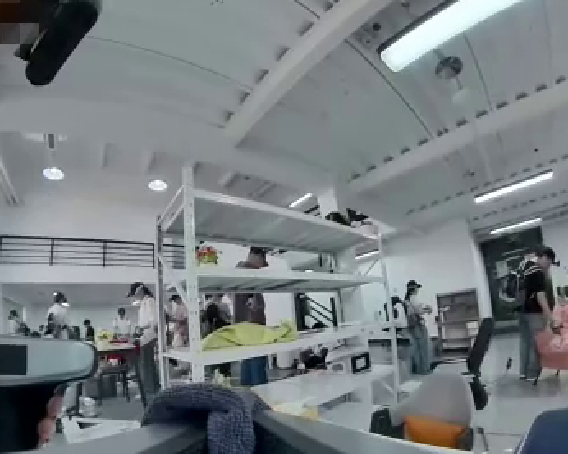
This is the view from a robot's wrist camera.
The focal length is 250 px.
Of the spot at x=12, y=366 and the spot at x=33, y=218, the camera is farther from the spot at x=33, y=218.
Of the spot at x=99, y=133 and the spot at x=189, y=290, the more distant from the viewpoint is the spot at x=99, y=133.
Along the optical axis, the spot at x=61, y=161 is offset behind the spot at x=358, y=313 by 216 cm.
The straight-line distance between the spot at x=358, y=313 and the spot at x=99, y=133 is 295 cm.
